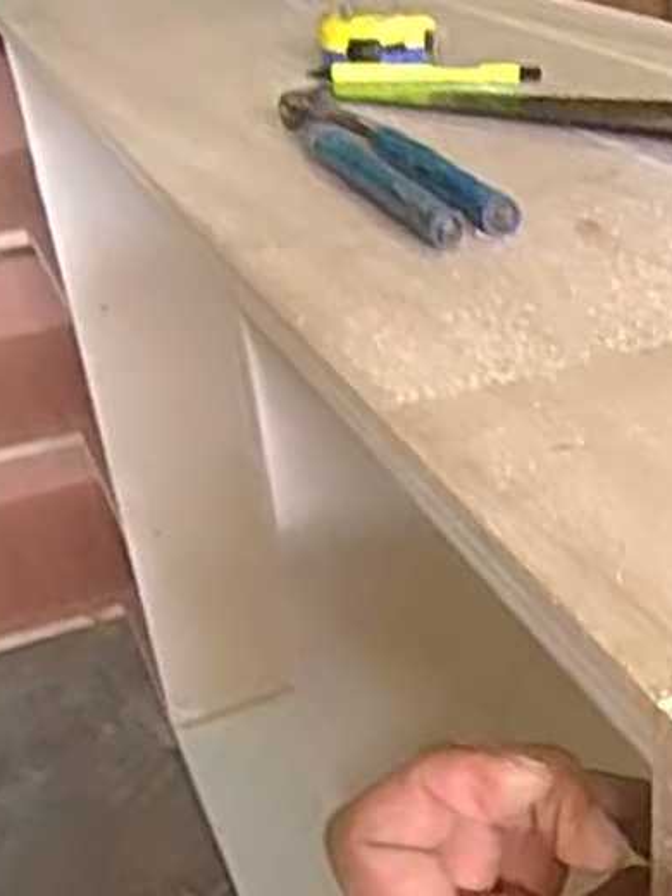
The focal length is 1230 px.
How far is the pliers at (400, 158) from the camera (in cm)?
55.6
